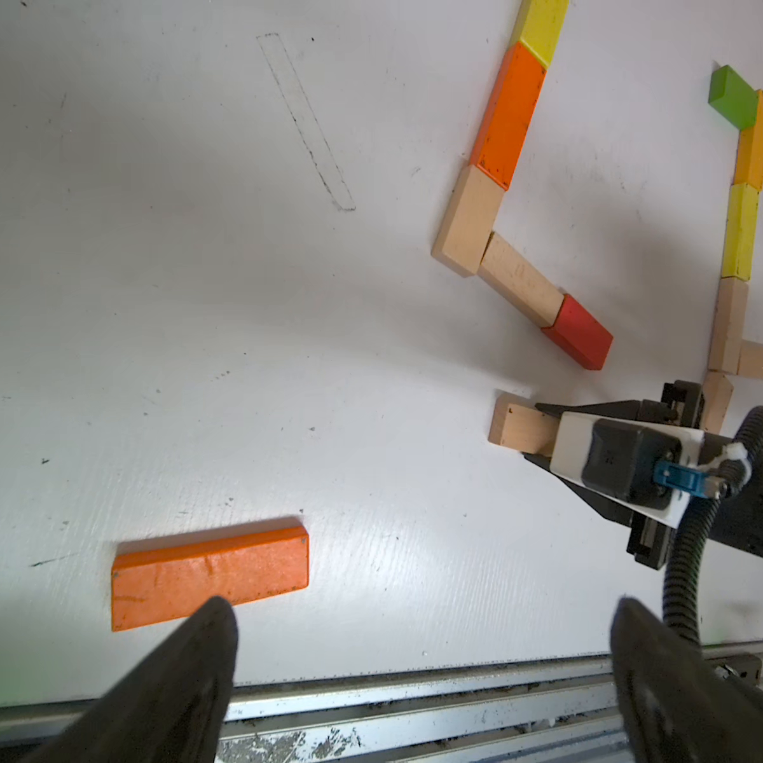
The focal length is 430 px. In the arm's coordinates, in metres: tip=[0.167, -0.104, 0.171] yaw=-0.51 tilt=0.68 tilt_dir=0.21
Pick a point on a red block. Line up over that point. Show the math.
Red block: at (577, 331)
Spot straight below the gripper: (272, 469)
Gap right in the picture ≈ 0.216 m
Gap up in the picture ≈ 0.075 m
Picture right, in the arm's axes = (cos(yaw), sin(yaw)) = (cos(-0.51), sin(-0.51)) = (0.873, -0.488)
Picture up, in the arm's axes = (-sin(yaw), cos(yaw)) = (0.488, 0.873)
Move = gap right * picture right + gap up * picture up = 0.216 * (0.873, -0.488) + 0.075 * (0.488, 0.873) = (0.225, -0.040) m
Goal = tip + move = (0.167, -0.104) + (0.225, -0.040) = (0.392, -0.144) m
Length of the move = sqrt(0.225^2 + (-0.040)^2) = 0.229 m
Lined up already (within 0.02 m)? 0.229 >= 0.02, so no
